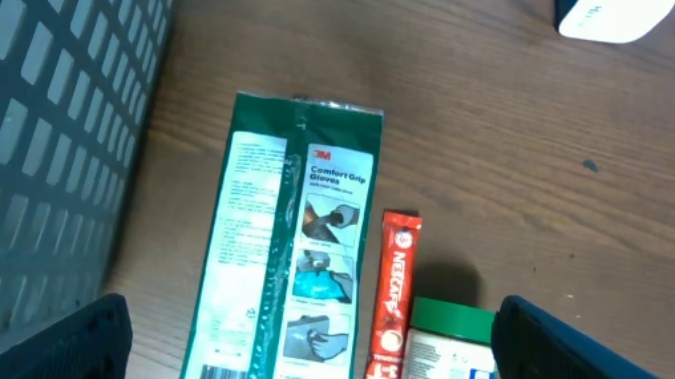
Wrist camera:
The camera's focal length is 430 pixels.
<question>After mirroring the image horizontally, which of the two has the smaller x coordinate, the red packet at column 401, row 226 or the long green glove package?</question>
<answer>the red packet</answer>
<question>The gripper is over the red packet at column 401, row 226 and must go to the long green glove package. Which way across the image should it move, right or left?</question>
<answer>left</answer>
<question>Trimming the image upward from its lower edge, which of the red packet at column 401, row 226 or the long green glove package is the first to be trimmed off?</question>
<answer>the long green glove package</answer>
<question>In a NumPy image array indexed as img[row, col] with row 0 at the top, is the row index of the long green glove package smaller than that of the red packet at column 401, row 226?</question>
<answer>no</answer>
